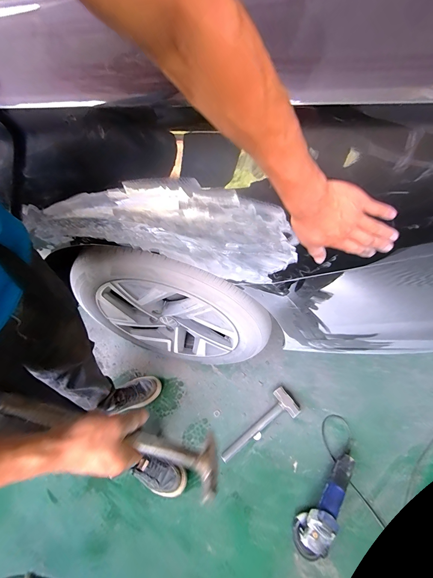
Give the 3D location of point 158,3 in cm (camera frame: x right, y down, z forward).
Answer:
(-4.0, -19.8, 18.8)

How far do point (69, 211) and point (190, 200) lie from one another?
23.8cm

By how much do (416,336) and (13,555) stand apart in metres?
1.324

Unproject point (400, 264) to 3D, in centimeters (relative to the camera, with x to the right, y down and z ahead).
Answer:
(32.1, -4.3, 47.3)

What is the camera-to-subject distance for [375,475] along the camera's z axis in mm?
871

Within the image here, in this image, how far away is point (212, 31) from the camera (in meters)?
0.212

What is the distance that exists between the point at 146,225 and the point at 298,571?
990 mm

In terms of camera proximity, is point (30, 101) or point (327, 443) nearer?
point (30, 101)

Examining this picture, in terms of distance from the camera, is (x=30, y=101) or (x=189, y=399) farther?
(x=189, y=399)

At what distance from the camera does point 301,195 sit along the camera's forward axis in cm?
34.9

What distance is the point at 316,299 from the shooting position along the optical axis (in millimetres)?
565

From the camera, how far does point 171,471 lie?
0.867 meters

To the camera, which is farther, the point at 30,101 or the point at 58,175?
the point at 58,175

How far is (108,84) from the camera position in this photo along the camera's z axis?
0.366 metres

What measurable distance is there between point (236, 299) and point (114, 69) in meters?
0.483

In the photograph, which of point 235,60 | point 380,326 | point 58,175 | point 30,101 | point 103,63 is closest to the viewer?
point 235,60

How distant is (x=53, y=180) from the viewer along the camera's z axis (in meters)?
0.474

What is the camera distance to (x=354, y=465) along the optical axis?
85.5 cm

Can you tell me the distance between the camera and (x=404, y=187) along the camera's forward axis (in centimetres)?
39.1

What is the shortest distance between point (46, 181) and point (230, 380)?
35.48 inches

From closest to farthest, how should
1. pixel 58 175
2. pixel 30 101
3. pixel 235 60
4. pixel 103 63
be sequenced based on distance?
pixel 235 60 → pixel 103 63 → pixel 30 101 → pixel 58 175

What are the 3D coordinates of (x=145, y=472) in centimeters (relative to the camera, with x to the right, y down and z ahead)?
(-22.3, 57.9, 85.6)

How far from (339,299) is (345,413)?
642 millimetres
